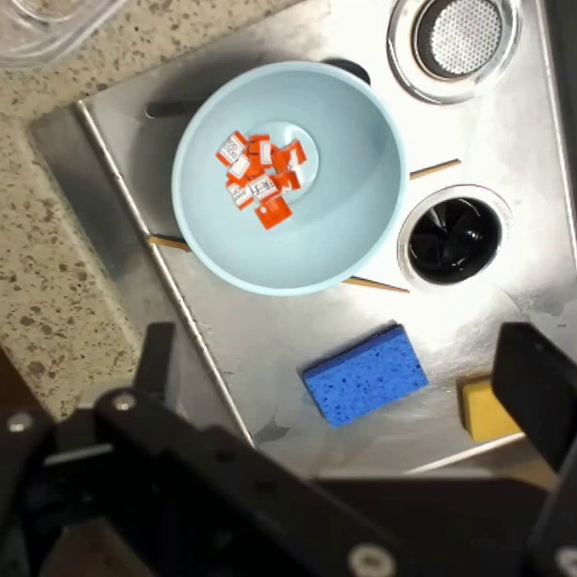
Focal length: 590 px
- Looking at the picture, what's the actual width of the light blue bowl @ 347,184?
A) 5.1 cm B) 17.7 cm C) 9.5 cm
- B) 17.7 cm
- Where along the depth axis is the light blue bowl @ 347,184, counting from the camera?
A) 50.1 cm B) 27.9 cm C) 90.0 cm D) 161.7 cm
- A) 50.1 cm
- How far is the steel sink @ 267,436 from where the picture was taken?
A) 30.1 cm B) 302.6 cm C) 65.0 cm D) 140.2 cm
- C) 65.0 cm
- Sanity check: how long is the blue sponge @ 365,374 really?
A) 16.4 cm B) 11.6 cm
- B) 11.6 cm
